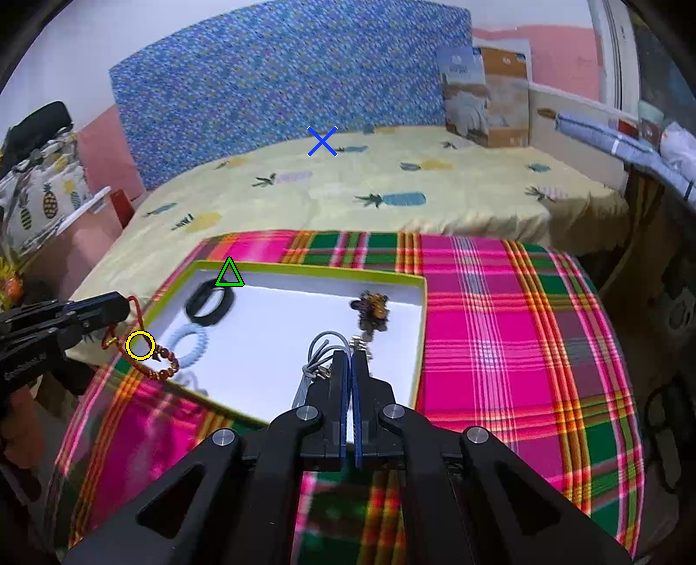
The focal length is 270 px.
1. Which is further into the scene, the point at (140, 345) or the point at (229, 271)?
The point at (229, 271) is farther.
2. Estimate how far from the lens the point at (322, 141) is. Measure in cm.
113.2 cm.
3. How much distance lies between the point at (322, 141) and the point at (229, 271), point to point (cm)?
108.4 cm
